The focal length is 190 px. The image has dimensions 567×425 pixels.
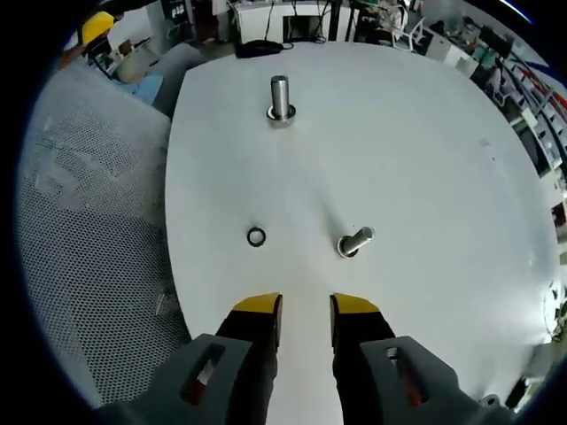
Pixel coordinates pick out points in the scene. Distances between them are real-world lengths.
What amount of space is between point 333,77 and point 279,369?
0.421 metres

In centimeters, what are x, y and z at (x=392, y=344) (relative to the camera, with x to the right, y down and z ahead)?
(3.6, 5.0, 5.1)

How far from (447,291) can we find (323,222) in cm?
16.8

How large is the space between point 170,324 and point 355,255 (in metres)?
0.211

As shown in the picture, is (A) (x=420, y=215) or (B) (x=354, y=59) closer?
(A) (x=420, y=215)

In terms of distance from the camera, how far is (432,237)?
0.169m

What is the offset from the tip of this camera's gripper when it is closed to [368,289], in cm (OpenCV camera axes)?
(5.4, 1.4, 2.5)

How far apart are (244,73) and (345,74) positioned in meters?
0.193

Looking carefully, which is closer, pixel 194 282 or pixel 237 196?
pixel 194 282

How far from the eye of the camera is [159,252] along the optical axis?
0.596ft

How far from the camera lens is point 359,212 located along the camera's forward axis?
17.9 cm

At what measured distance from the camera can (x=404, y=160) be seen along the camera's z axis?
203mm

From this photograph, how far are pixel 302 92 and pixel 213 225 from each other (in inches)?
9.10

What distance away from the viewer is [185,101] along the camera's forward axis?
0.257 meters

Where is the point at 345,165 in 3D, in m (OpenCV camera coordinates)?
(0.054, -0.053, 0.198)

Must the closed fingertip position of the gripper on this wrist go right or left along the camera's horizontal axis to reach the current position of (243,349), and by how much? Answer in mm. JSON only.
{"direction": "left", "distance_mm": 32}

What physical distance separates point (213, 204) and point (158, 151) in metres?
0.168

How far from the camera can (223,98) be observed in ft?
0.815

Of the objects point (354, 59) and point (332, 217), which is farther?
point (354, 59)

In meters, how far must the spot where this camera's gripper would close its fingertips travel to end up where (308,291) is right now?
0.029

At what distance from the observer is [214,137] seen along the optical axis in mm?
216

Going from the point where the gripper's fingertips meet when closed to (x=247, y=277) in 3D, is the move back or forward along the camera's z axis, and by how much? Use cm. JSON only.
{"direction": "forward", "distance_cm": 3.0}

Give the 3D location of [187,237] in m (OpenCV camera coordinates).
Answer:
(-0.113, 0.025, 0.170)

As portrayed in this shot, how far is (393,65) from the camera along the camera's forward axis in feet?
1.046

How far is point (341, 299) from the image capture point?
0.095 metres
